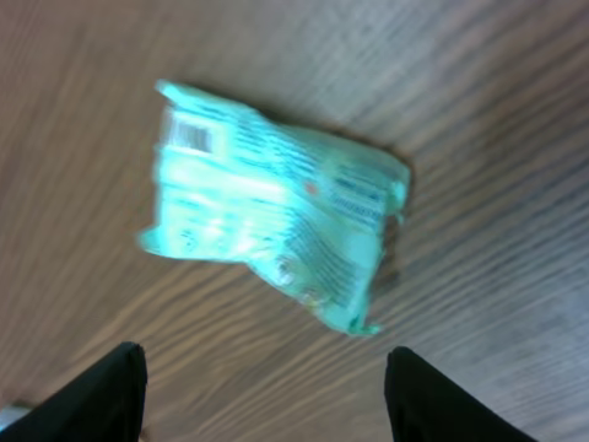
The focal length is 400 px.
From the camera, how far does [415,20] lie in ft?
0.48

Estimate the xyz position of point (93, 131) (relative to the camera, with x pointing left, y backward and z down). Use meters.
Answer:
(0.107, -0.206, -0.047)

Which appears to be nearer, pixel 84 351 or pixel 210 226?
pixel 210 226

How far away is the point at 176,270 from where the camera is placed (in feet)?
0.72

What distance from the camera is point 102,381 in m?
0.07

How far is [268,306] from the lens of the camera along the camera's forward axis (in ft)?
0.69

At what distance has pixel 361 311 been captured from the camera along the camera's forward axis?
14.6 centimetres

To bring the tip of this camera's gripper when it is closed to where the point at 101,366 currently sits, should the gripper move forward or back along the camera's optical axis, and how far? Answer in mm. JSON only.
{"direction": "back", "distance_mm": 19}

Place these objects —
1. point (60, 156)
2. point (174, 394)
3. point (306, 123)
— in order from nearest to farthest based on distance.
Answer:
point (306, 123) < point (60, 156) < point (174, 394)

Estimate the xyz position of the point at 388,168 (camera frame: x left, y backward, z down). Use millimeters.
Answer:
(-33, -144, -19)

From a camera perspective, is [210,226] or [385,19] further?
[210,226]

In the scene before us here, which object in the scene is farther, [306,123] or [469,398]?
[306,123]

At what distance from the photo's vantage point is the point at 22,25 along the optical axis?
0.647 feet

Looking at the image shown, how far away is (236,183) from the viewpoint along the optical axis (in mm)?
159

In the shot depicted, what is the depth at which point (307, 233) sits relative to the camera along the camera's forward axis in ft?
0.49

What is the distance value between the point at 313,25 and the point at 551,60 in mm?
84

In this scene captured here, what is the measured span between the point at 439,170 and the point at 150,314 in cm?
18.3

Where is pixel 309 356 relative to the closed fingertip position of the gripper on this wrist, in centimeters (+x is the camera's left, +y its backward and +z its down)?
(-1.3, -11.8, 3.8)

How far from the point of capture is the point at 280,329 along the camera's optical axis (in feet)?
0.70

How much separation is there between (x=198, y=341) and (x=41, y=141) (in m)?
0.15

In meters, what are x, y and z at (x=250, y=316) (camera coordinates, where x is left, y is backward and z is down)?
(0.024, -0.215, 0.052)

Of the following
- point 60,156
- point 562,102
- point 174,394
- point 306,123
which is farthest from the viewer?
point 174,394

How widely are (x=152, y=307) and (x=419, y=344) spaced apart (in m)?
0.15

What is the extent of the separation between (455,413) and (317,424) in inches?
7.20

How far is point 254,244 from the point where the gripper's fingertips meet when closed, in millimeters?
78

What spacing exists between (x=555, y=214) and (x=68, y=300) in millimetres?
277

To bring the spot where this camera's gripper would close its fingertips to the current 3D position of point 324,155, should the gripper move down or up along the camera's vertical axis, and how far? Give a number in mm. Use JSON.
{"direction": "up", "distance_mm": 58}
